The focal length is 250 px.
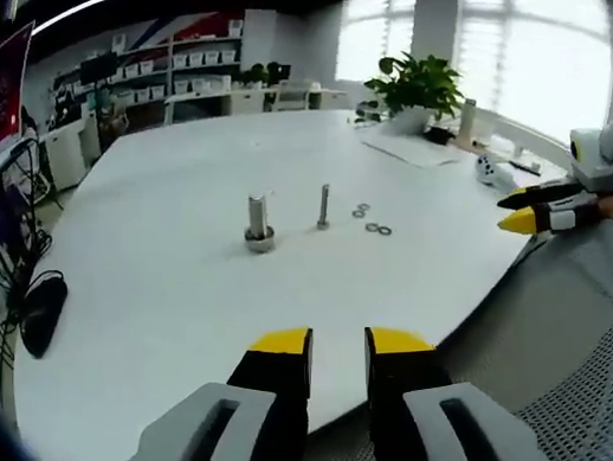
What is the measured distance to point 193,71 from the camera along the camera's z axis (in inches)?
151.26

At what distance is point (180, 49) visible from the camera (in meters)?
3.473

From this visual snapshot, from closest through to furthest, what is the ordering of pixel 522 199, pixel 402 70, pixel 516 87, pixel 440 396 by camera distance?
pixel 440 396
pixel 522 199
pixel 402 70
pixel 516 87

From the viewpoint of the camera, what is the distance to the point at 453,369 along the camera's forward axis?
0.174 meters

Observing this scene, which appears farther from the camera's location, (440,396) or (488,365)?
(488,365)

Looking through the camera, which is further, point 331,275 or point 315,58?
point 315,58

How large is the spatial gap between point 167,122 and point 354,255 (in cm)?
310.4

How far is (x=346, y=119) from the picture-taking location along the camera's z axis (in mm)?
1050

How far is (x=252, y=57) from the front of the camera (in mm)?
4161

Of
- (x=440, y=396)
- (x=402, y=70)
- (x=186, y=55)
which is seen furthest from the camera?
(x=186, y=55)

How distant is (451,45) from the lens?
5.791 feet

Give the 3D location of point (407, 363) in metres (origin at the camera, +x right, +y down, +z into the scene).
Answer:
(0.035, 0.048, 0.075)

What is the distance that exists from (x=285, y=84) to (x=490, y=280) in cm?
321.0

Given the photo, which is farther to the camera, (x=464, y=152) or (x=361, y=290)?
(x=464, y=152)

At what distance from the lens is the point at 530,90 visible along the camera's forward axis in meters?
1.258

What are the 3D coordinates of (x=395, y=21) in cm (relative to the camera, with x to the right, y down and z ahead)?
(115.6, -289.3, 241.9)

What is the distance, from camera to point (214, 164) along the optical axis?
52.8 centimetres

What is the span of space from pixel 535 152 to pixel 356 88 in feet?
9.478

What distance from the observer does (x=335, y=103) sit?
310.8 centimetres

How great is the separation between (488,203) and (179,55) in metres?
5.352

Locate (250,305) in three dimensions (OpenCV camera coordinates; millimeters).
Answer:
(-55, 72, 231)

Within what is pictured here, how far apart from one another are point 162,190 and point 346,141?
53.0 cm

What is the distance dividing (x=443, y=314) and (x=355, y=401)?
0.129 meters
